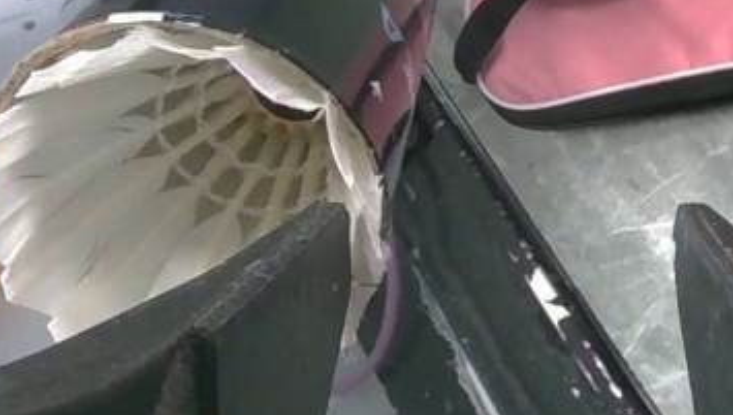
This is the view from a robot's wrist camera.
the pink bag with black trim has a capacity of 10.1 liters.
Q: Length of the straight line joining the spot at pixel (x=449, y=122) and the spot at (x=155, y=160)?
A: About 14 inches.
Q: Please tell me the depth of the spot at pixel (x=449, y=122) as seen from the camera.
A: Its depth is about 20 inches.
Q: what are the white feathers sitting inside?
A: the white feathers are inside a round tube.
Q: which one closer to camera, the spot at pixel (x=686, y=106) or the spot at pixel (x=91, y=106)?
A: The nearer one is the spot at pixel (x=91, y=106).
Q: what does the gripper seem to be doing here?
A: handling shuttlecocks and their tube
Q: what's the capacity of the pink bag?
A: the pink bag holds 10.1 liters.
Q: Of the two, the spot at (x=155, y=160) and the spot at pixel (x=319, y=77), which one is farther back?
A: Looks like the spot at (x=155, y=160).
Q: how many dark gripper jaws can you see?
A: there are two dark gripper jaws in view.
